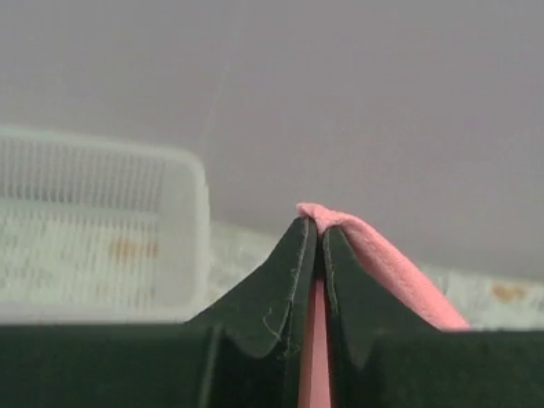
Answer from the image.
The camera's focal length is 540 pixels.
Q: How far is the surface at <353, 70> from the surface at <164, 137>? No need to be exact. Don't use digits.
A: Two hundred sixty-six millimetres.
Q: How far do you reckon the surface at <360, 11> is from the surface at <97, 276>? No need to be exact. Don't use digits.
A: Four hundred sixty-three millimetres.
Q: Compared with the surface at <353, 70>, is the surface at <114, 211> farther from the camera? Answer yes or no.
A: Yes.
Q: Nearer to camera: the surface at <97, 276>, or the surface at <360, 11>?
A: The surface at <360, 11>.
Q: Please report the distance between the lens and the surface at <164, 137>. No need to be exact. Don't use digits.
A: Seven hundred thirty-five millimetres.
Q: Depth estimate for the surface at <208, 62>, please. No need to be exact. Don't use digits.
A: Six hundred fifty-nine millimetres.
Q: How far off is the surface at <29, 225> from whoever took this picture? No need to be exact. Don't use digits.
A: Seven hundred thirty-nine millimetres.
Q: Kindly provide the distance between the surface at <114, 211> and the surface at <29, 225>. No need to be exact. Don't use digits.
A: One hundred nine millimetres.
